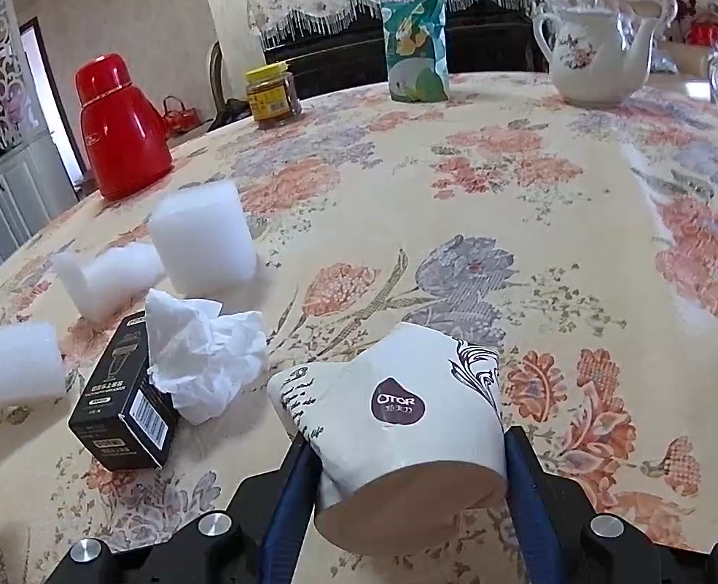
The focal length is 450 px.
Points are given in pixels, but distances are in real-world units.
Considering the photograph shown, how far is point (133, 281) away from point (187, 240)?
9.6cm

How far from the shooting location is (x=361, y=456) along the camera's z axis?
94 millimetres

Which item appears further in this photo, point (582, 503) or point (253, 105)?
point (253, 105)

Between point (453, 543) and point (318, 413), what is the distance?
0.240 ft

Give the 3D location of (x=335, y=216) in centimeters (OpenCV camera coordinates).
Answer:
(-2.0, -6.3, 37.4)

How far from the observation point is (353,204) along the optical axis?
1.263 ft

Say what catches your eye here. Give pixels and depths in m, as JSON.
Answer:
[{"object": "crushed paper cup", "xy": [398, 423], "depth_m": 0.097}, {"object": "crumpled tissue", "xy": [206, 358], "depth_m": 0.198}, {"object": "black box", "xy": [129, 401], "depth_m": 0.179}]

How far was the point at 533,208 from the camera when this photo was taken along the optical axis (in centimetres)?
31.4

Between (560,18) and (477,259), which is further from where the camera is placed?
(560,18)

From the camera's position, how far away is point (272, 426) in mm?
200

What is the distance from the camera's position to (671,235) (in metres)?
0.250

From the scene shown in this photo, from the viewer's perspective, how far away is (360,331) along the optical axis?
0.796 feet

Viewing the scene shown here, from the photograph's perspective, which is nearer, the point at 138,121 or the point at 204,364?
the point at 204,364

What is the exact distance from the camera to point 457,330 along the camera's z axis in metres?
0.224

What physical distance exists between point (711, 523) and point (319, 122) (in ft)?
2.310

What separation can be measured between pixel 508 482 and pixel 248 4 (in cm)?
257.0

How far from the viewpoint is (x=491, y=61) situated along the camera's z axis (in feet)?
7.290

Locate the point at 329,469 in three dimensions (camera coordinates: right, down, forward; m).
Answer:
(-0.008, 0.041, 0.098)
